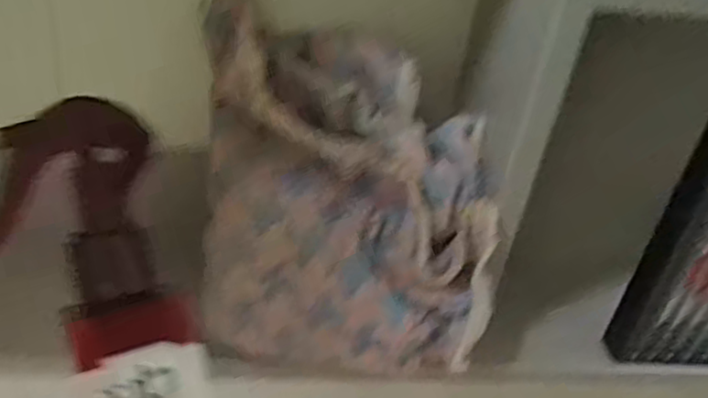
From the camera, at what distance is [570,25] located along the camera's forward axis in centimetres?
31.8

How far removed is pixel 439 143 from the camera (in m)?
0.39

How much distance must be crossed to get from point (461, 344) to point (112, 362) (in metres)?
0.21

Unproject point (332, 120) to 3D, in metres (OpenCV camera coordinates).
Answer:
(-0.012, -0.043, 0.394)

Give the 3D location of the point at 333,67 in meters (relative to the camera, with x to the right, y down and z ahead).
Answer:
(-0.011, -0.073, 0.393)

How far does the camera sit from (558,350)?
0.46 metres

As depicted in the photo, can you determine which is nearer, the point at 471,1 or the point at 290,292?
the point at 290,292

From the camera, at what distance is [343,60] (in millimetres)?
395

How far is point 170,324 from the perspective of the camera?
0.24 metres

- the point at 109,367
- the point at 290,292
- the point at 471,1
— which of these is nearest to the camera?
the point at 109,367

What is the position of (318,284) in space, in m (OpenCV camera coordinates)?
(-0.019, 0.045, 0.375)

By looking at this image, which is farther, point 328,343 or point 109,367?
point 328,343

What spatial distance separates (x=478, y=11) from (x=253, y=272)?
0.20 metres

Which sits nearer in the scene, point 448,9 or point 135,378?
point 135,378

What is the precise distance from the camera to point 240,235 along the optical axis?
0.38 metres

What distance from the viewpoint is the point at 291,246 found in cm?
37.5

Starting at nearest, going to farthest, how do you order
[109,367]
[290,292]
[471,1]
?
[109,367] < [290,292] < [471,1]

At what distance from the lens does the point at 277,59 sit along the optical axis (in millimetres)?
393

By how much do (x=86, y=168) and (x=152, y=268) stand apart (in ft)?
0.13

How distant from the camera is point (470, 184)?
15.67 inches

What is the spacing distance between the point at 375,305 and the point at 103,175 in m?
0.18

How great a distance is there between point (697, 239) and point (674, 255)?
1.5 centimetres

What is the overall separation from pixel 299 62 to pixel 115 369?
224mm
